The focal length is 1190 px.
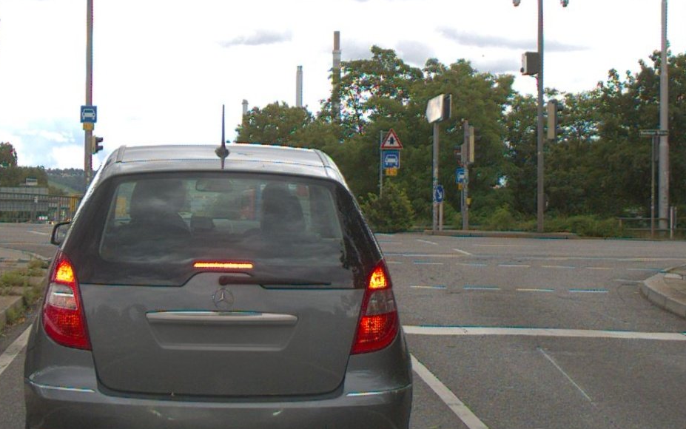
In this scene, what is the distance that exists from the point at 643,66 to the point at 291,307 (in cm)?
4969

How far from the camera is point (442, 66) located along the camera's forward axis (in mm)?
61974

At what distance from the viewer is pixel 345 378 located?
5.14 m

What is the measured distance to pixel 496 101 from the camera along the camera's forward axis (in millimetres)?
58955

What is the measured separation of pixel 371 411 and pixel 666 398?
12.6 feet

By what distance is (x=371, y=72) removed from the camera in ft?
240

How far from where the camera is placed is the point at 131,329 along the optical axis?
5.01 meters

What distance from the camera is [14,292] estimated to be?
11.6 m

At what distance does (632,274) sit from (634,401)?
10.7 metres

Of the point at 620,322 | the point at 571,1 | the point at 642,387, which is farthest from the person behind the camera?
the point at 571,1

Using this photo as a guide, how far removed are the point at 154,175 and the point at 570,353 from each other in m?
5.85

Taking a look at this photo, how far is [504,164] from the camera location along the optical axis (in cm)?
5448

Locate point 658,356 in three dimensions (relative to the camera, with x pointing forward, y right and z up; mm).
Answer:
(10131, 2571, -1100)

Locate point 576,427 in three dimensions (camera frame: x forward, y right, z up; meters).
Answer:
(7.28, 1.37, -1.19)

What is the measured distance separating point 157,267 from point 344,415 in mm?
978

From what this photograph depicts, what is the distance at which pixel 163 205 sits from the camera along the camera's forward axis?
6161mm

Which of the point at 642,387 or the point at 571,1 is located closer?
the point at 642,387

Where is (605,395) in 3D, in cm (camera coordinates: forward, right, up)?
(822, 174, -114)

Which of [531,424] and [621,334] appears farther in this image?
[621,334]

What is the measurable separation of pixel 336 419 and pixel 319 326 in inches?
14.9

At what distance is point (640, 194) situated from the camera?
173 feet

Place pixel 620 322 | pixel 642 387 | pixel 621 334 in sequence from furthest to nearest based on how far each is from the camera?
pixel 620 322 > pixel 621 334 > pixel 642 387

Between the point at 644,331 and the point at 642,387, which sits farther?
the point at 644,331
